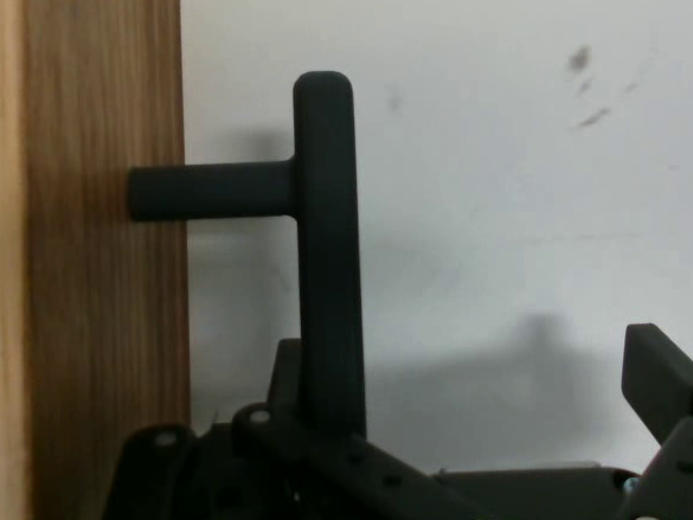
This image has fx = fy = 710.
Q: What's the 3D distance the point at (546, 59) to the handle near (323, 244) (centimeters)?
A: 11.6 cm
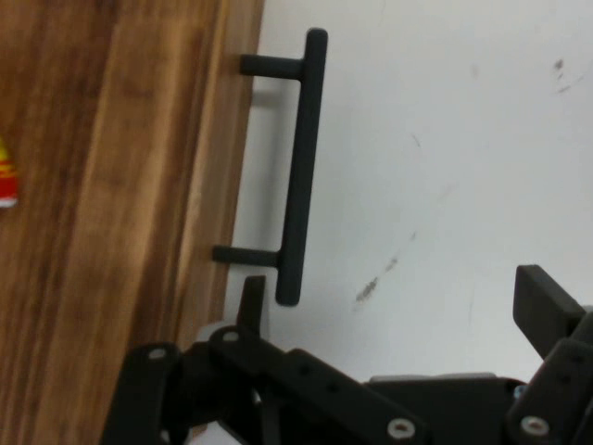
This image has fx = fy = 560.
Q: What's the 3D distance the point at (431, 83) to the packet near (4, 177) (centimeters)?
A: 28.3 cm
